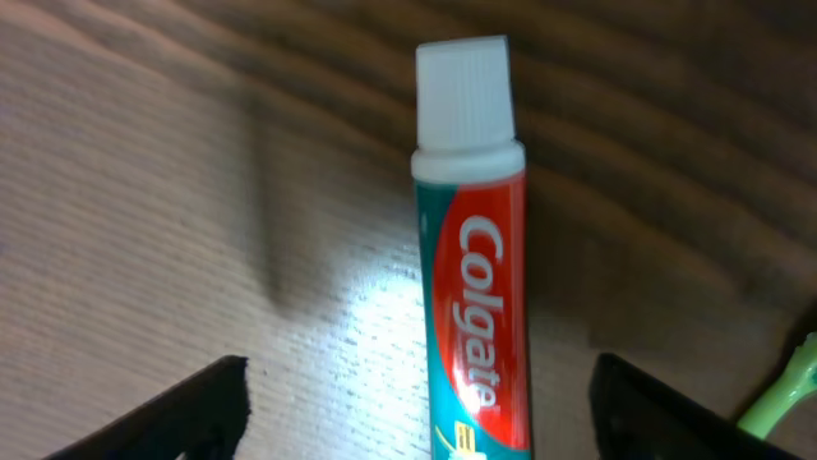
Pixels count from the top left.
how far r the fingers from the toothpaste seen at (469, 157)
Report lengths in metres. Close to 0.052 m.
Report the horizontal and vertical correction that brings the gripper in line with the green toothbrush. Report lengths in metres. 0.095 m right and 0.006 m down in the gripper's own frame.
